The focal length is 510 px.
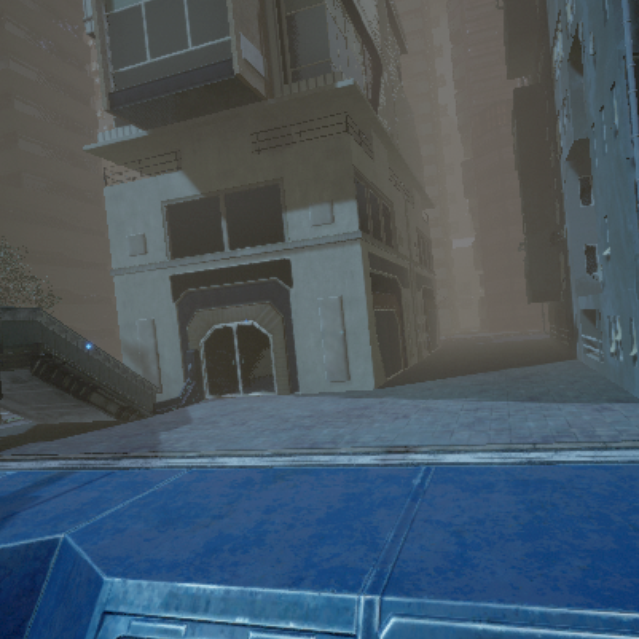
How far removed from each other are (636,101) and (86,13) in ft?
78.5

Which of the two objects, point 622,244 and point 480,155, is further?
point 480,155

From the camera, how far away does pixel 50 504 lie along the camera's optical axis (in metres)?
2.52

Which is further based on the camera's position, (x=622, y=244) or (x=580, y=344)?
(x=580, y=344)

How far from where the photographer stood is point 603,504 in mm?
1756

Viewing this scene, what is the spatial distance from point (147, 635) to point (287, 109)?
73.1 ft

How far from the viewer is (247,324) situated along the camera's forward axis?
22133 mm

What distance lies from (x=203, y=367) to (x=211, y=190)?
7730 millimetres

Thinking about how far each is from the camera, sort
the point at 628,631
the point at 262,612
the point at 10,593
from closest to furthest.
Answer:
the point at 628,631 < the point at 262,612 < the point at 10,593

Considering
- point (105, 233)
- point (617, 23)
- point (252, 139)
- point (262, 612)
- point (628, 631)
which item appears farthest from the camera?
point (105, 233)

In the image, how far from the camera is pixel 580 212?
72.7 feet

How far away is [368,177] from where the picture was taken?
900 inches

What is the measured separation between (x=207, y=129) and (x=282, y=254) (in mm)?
6447

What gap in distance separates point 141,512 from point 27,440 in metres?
17.0

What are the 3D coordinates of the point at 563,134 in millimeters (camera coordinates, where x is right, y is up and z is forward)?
(10665, 8018, 22115)

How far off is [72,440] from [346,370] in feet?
32.8

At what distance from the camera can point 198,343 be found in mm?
22919

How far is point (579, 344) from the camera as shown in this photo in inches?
890

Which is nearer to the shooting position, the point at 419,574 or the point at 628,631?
the point at 628,631

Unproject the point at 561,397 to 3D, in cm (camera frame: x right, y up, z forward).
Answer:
(697, -226, 1425)

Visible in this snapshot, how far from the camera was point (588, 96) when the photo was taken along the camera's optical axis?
53.0ft

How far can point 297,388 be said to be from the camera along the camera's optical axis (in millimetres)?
21412

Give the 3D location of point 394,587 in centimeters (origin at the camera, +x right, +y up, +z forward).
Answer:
(21, -74, 136)
